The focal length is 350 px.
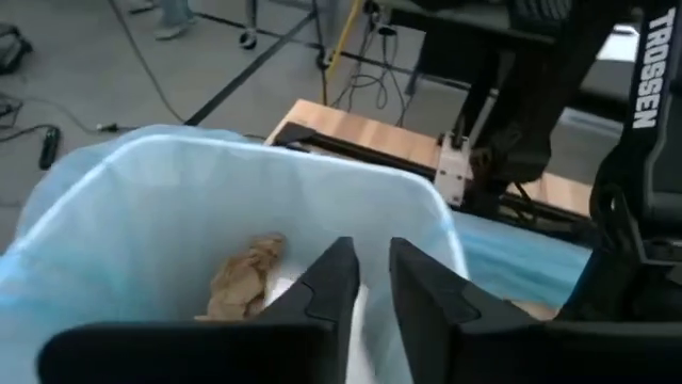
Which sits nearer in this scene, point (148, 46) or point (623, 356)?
point (623, 356)

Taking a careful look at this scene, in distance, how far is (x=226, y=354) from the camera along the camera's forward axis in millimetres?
35

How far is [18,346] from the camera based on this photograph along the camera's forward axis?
0.501ft

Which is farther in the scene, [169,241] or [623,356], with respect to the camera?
[169,241]

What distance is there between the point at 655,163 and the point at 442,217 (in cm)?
15.5

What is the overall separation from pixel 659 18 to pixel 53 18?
347.1 centimetres

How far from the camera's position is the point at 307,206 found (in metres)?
0.249

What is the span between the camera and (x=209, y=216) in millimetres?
256

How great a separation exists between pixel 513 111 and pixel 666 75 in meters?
0.656

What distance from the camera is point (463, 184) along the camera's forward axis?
1.955 ft

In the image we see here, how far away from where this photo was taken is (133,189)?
217mm

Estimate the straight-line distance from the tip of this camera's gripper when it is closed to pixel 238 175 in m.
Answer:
0.158

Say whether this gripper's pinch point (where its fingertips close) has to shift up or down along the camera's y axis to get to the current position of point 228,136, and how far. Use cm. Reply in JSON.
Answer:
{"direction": "up", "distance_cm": 6.0}

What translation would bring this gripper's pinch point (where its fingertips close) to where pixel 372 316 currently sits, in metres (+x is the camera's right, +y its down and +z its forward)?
(0.013, 0.077, 0.167)

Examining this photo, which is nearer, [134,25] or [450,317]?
[450,317]

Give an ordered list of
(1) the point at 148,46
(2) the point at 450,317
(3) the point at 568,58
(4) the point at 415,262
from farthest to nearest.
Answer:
(1) the point at 148,46, (3) the point at 568,58, (4) the point at 415,262, (2) the point at 450,317

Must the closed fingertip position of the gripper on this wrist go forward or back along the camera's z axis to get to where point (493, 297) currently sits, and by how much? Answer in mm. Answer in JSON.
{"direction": "back", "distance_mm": 42}

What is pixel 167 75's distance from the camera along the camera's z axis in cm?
219.3

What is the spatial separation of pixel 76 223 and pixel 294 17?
3074 millimetres

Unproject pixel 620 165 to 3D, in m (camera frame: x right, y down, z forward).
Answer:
(0.206, -0.022, 0.254)

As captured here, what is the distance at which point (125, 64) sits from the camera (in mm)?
2224

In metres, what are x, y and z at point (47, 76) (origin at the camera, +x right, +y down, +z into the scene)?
(-1.793, -0.722, 2.066)

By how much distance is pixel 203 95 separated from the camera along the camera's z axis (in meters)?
2.099

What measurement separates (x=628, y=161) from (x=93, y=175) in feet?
1.167

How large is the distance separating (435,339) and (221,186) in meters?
0.207

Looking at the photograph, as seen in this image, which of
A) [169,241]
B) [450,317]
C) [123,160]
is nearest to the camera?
[450,317]

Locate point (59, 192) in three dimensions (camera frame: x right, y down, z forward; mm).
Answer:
(-156, -2, 187)
